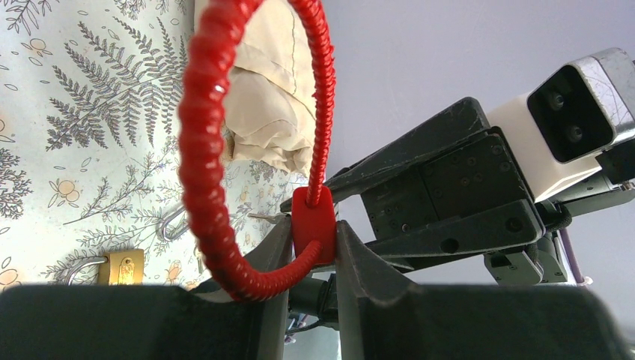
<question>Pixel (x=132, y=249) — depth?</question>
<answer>27.1 centimetres</answer>
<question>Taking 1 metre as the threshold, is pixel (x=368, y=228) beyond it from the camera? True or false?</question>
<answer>false</answer>
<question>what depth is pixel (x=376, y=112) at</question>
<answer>71.3 centimetres</answer>
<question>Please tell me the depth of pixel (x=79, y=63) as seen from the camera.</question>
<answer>22.0 centimetres</answer>
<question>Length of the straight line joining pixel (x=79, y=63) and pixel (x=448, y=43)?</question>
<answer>60.1 centimetres</answer>
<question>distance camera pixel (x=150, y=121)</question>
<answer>27.9 centimetres</answer>
